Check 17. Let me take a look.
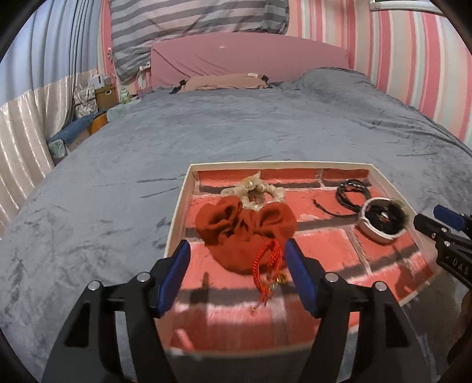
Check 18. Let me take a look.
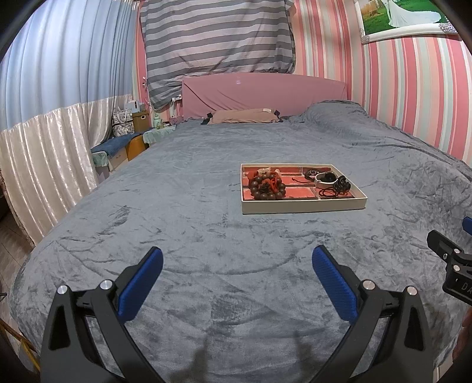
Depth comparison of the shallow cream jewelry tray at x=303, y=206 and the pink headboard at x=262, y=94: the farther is the pink headboard.
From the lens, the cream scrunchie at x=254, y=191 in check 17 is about 240 millimeters away.
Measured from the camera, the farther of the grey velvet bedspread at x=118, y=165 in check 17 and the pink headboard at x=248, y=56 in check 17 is the pink headboard.
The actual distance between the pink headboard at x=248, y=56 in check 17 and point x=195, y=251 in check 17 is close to 1720 millimeters.
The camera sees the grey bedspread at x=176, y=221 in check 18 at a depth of 394 millimeters.
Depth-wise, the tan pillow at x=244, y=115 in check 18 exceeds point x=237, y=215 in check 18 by 1340 millimeters.
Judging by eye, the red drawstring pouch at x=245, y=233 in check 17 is 165 millimeters from the camera.
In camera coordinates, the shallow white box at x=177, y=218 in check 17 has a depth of 183 millimeters.
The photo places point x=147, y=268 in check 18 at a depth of 85 millimeters.
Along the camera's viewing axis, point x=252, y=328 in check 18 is 185 millimeters out.
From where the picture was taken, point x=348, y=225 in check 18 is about 350 millimeters away.
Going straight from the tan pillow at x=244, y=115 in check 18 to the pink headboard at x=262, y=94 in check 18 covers 369 millimeters.
